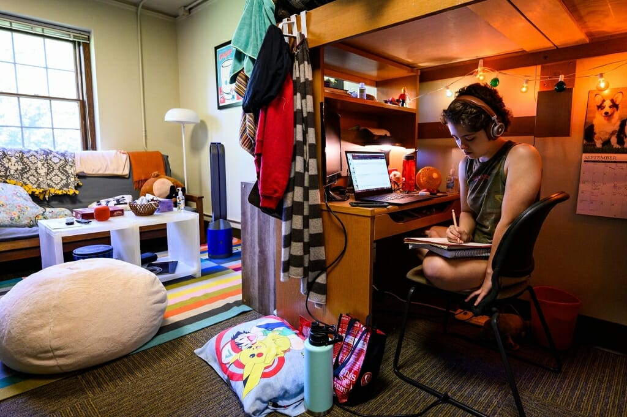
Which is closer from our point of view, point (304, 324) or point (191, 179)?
point (304, 324)

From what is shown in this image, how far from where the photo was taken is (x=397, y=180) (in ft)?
7.82

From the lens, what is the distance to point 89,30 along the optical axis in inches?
159

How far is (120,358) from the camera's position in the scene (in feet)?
5.83

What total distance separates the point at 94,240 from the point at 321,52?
2.64 m

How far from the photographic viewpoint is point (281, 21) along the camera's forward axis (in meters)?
1.79

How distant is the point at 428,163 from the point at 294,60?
133 centimetres

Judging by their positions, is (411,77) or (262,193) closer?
(262,193)

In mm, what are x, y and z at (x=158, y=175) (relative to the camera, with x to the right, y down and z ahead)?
(-1707, -364, 4012)

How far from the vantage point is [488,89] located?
1.57 m

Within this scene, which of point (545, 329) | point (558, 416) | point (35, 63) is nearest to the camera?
point (558, 416)

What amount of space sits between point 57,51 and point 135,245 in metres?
2.91

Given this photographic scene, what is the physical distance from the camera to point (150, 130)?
455cm

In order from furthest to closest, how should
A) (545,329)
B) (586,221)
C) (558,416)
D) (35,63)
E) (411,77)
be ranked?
(35,63) → (411,77) → (586,221) → (545,329) → (558,416)

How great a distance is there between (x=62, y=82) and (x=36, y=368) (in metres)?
3.63

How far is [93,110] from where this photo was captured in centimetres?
421

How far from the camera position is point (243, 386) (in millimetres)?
1471

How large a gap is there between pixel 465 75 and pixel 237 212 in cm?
268

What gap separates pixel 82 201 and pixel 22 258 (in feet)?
2.80

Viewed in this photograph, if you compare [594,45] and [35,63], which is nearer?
[594,45]

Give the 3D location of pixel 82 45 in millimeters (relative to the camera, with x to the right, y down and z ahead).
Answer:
(-2596, -1836, 4098)

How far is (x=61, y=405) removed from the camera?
57.0 inches

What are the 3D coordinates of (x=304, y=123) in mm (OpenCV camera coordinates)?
(-41, -398, 1705)
